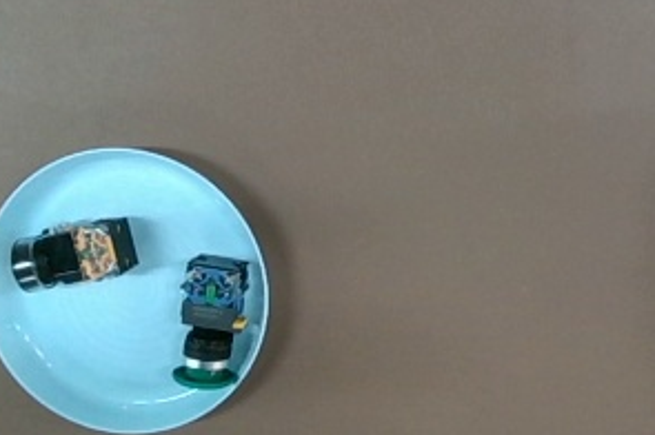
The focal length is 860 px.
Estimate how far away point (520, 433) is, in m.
0.557
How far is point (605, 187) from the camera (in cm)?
53.5
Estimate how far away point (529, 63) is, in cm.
52.7
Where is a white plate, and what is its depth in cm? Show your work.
Pixel: (89, 349)
Edges: (124, 149), (124, 431)
Apparent span = 431 - 149 = 282 px
Actual span ~ 18.2 cm
Depth = focal length * actual span / apparent span = 860 * 18.2 / 282 = 55.5 cm
